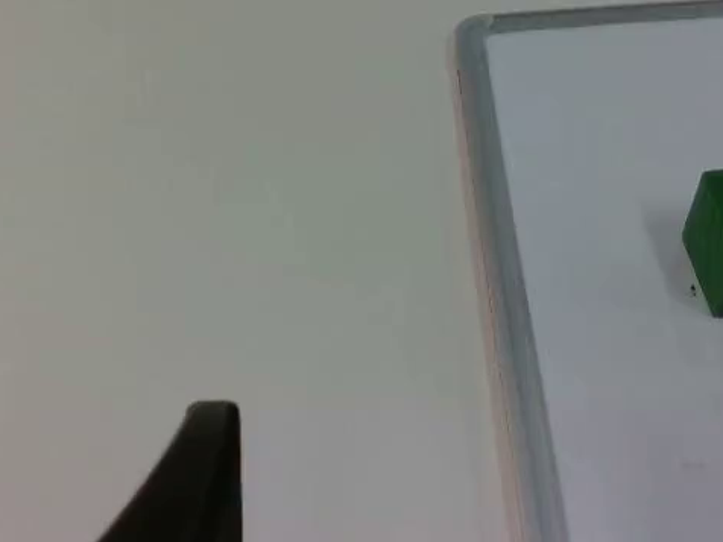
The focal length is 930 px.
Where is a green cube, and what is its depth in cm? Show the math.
Position in the image: (717, 240)
Endpoints: (713, 170), (713, 315)
Apparent span = 315 − 170 = 145 px
Physical span ≈ 6.6 cm
Depth = focal length × physical span / apparent span = 930 × 6.6 / 145 = 42.3 cm
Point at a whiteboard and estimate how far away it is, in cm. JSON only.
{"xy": [623, 330], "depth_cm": 43.0}
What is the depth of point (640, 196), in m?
0.48
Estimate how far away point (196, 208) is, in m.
0.50
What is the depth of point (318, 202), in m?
0.50
